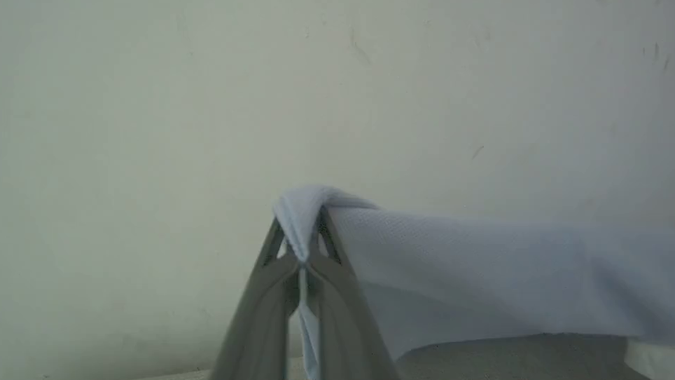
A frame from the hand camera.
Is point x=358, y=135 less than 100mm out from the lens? No
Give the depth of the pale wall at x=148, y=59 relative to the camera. 246mm from the camera.
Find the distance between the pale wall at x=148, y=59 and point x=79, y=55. Approximately 51mm.
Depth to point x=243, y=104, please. It's about 276mm away.
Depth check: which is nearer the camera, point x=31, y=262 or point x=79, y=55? Should be point x=79, y=55.
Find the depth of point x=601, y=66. About 298mm.
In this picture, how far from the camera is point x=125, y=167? Around 293mm.
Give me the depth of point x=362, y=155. Looks like 317mm.
